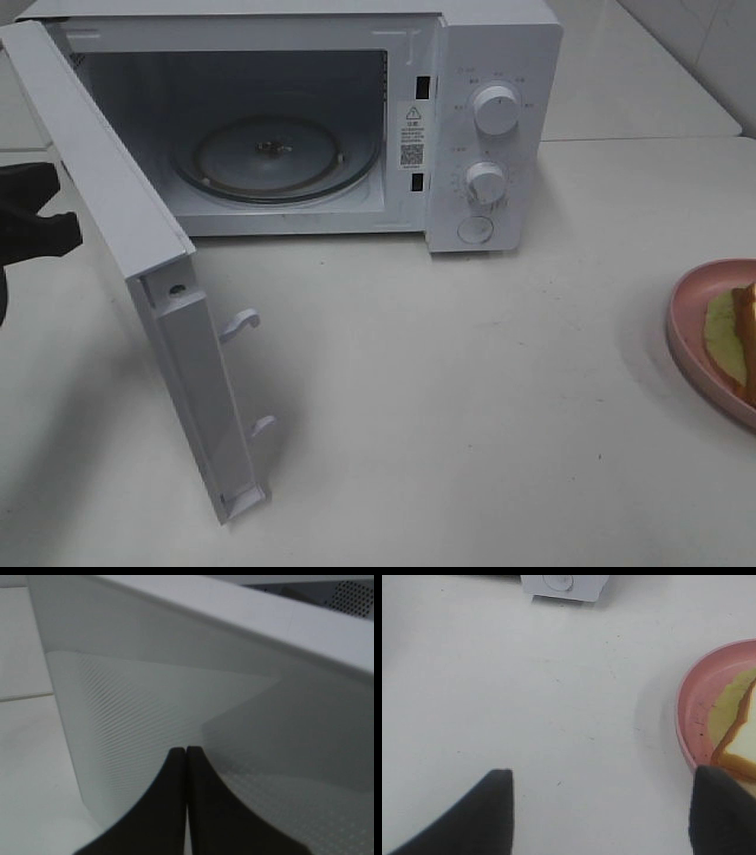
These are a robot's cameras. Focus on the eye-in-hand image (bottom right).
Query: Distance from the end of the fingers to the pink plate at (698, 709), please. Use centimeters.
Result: about 33.6 cm
